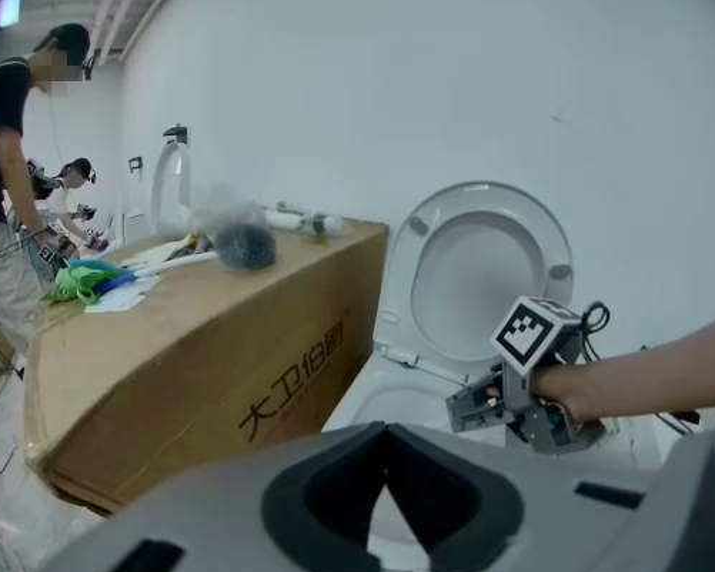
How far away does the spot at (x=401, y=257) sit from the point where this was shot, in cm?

about 41.9 centimetres

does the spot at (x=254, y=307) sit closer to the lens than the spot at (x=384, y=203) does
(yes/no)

yes

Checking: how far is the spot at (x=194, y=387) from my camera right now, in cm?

about 21.9 centimetres

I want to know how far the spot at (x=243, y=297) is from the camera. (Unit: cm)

about 27.3 centimetres

